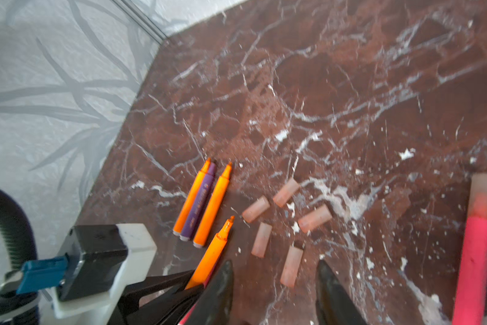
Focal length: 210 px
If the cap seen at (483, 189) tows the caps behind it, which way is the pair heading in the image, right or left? Right.
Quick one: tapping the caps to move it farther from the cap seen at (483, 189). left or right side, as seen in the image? Right.
